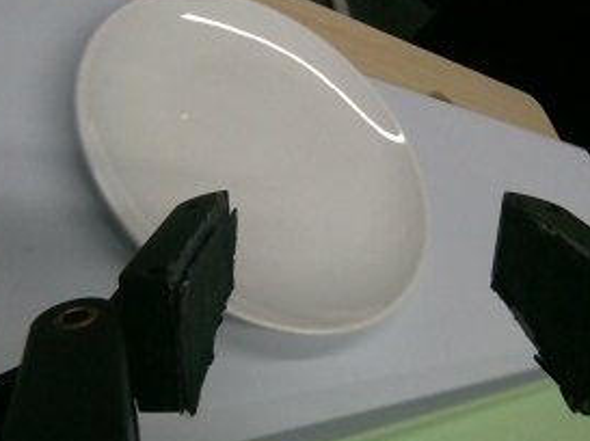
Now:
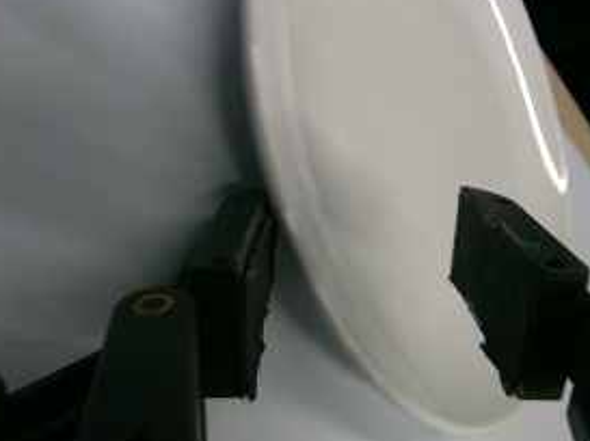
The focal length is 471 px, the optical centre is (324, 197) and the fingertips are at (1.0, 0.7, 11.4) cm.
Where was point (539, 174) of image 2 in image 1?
[376, 138]
